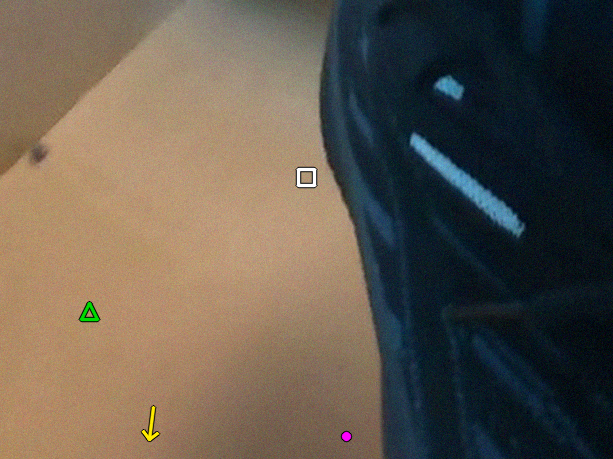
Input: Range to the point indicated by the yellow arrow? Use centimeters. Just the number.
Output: 35
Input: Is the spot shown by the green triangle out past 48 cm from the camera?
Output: no
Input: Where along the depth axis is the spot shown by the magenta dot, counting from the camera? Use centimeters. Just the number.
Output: 34
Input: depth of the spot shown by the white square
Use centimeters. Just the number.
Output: 39
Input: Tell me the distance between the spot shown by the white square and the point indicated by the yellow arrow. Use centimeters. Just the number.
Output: 10
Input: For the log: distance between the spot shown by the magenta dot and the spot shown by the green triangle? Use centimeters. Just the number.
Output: 10
